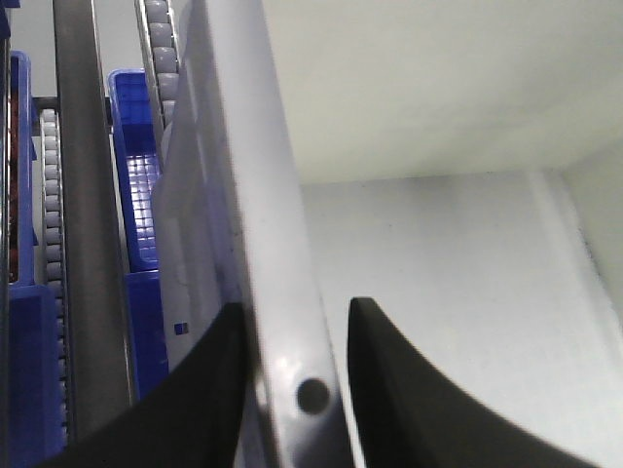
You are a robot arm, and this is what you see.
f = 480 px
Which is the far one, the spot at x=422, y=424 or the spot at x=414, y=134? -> spot at x=414, y=134
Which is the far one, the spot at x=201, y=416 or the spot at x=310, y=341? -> spot at x=310, y=341
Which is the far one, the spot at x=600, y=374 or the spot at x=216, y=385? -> spot at x=600, y=374
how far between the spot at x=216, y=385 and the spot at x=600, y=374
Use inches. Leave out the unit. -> 15.2
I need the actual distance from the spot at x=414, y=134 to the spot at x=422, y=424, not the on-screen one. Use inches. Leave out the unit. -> 10.5
